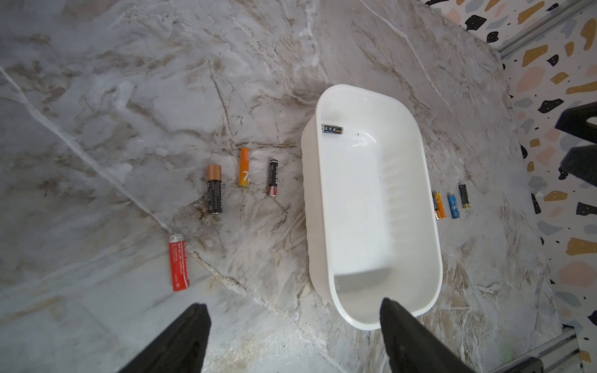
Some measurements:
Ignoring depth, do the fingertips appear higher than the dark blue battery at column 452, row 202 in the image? No.
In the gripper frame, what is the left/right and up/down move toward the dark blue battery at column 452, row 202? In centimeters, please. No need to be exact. Go 29 cm to the right and 10 cm down.
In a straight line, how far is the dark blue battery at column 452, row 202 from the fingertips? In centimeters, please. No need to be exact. 41 cm in a straight line.
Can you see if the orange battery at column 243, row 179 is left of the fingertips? Yes.
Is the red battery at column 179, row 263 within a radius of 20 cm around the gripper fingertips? Yes.
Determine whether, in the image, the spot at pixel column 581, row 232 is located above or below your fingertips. The spot at pixel column 581, row 232 appears above the fingertips in the image.
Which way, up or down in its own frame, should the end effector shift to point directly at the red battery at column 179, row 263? In the gripper frame, the vertical direction toward the red battery at column 179, row 263 is down.
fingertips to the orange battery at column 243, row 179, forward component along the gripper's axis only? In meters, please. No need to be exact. About 0.15 m along the axis.
